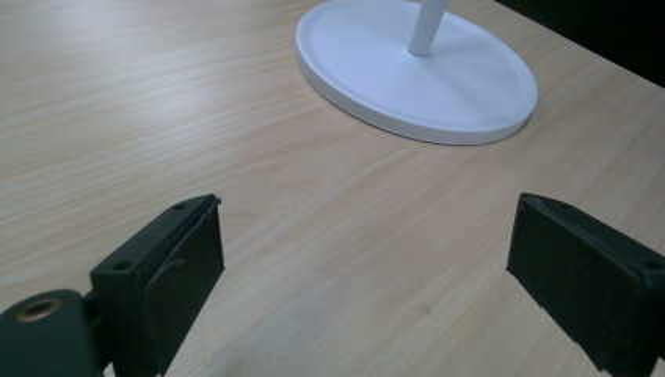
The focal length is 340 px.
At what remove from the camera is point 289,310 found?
147mm

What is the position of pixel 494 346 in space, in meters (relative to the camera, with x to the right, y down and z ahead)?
(0.072, 0.070, 0.151)

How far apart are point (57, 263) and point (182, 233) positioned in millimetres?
109

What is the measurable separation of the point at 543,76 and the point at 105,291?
1.250ft

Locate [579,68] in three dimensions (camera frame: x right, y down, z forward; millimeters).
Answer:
(255, -124, 348)

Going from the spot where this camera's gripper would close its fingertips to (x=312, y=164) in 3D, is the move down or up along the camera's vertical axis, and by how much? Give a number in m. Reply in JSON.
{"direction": "up", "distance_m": 0.022}

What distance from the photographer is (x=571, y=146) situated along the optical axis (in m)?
0.26

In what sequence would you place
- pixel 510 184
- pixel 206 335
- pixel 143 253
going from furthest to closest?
pixel 510 184, pixel 206 335, pixel 143 253

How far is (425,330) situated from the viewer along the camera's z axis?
15.1cm

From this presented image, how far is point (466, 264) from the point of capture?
6.93 inches

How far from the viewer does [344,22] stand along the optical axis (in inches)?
11.83

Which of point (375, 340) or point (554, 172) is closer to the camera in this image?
point (375, 340)

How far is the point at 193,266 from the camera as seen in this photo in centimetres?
7.9

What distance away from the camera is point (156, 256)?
66 mm

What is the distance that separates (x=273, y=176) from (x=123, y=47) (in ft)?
0.53

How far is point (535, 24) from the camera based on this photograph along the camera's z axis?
0.40 metres

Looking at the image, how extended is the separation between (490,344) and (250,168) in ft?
0.49

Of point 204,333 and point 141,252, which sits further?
point 204,333

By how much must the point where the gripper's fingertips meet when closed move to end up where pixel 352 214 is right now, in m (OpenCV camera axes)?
(0.001, 0.006, 0.071)

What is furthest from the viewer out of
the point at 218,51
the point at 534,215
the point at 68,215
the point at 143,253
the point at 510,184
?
the point at 218,51

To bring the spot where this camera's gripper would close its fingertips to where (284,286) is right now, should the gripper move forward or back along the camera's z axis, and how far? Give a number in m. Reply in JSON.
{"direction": "forward", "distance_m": 0.039}

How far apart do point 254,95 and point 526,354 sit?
0.702 feet

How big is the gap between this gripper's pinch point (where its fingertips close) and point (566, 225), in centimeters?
5.7

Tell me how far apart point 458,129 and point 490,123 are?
0.03m

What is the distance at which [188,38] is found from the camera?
0.27m

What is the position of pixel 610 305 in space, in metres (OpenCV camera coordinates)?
(0.052, 0.022, 0.064)

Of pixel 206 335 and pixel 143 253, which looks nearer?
pixel 143 253
